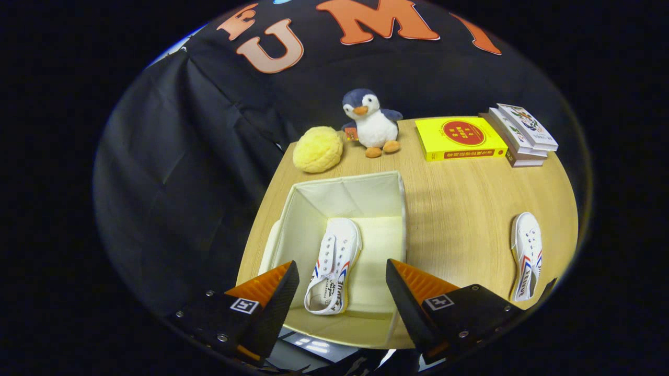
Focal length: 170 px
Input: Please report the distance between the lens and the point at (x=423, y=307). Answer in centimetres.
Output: approx. 6 centimetres
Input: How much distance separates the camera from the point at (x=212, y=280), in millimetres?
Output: approx. 579 millimetres
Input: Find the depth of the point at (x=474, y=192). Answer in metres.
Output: approx. 0.31 metres
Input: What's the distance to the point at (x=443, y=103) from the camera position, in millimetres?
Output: approx. 491 millimetres
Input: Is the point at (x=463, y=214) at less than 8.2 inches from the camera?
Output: nope
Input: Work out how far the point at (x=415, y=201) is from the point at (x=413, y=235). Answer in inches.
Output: approx. 4 inches
